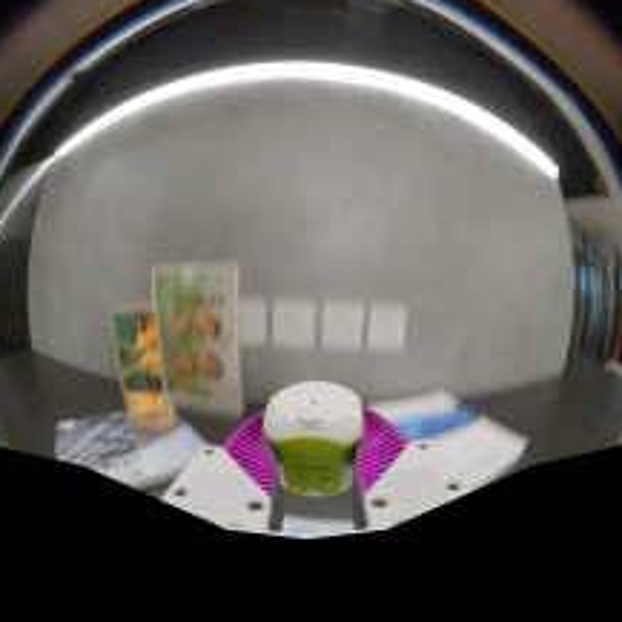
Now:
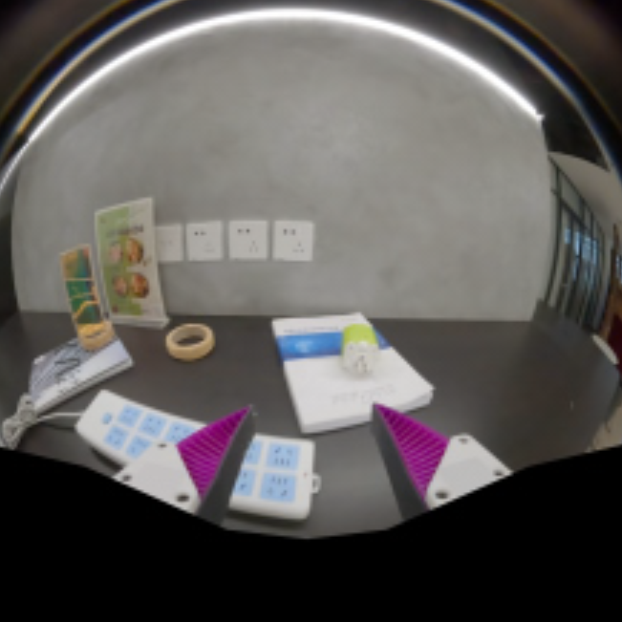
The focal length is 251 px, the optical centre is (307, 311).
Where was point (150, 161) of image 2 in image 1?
[228, 223]
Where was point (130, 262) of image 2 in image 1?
[201, 337]
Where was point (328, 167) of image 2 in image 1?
[418, 254]
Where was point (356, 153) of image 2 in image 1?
[440, 239]
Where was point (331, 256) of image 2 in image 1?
[419, 343]
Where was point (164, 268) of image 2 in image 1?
[244, 350]
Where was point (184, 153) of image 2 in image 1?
[272, 221]
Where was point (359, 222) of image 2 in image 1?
[444, 308]
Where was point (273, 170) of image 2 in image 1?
[369, 254]
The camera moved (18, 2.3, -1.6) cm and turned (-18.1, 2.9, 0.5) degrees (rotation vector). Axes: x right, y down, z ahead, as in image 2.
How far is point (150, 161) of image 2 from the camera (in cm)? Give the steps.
Match in image 1: (228, 223)
Lens distortion: too large to triangulate
Depth ≈ 42.9 cm
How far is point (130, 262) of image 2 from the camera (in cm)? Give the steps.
Match in image 1: (201, 337)
Lens distortion: too large to triangulate
Depth ≈ 47.8 cm
